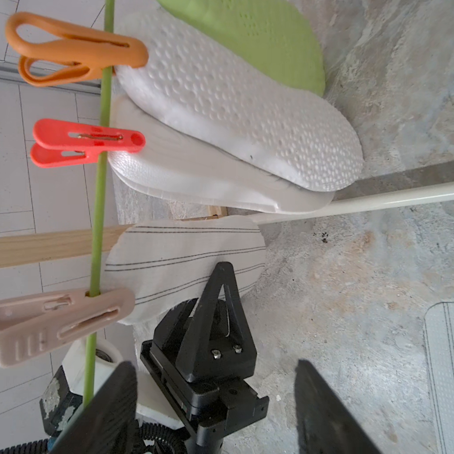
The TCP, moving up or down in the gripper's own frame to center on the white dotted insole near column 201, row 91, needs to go 0.07m up.
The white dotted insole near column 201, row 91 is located 0.12m from the end effector's fingertips.
